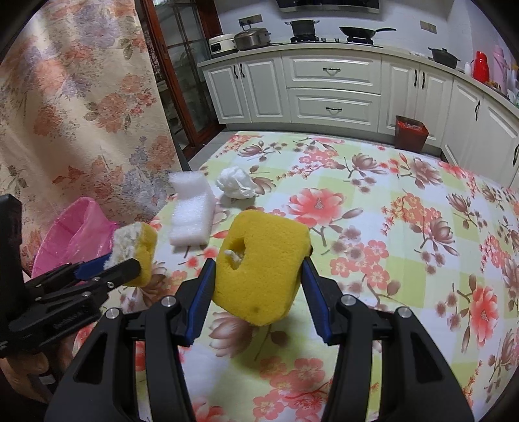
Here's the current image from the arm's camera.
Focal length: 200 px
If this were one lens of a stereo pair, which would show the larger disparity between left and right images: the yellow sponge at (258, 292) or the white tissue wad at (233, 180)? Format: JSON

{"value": "the yellow sponge"}

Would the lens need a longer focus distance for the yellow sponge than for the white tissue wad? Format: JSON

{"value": "no"}

